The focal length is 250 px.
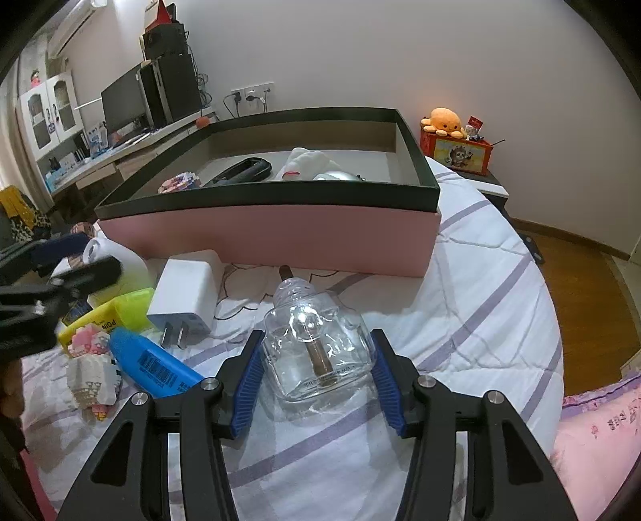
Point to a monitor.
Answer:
[123, 100]

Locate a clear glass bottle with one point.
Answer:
(317, 349)

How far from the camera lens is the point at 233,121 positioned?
29.3 cm

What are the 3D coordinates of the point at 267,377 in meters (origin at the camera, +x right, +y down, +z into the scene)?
(-0.022, 0.046, 0.104)

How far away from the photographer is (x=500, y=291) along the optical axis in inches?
4.76

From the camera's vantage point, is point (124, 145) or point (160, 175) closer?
point (160, 175)

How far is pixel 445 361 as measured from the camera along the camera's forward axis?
3.93 inches

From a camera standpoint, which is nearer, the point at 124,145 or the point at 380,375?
the point at 380,375

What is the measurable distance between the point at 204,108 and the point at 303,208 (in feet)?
4.598

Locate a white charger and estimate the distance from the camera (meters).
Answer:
[188,292], 0.125 meters

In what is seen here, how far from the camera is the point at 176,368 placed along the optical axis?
101 millimetres

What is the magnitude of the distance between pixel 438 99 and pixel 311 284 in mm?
1252

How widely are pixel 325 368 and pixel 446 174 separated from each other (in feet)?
0.816

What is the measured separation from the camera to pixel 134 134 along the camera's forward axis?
3.282 feet

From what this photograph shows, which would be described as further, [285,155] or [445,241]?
[285,155]

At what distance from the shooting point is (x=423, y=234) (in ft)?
0.383

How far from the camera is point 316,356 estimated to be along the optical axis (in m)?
0.102

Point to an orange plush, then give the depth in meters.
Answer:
[444, 120], 0.772 meters

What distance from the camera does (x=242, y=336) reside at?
12.4 cm

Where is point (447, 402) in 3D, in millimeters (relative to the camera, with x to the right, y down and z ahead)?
(41, 40, 62)

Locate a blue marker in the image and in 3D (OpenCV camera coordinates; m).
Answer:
[156,364], at (-0.081, 0.046, 0.101)

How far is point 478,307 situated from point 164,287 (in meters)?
0.184
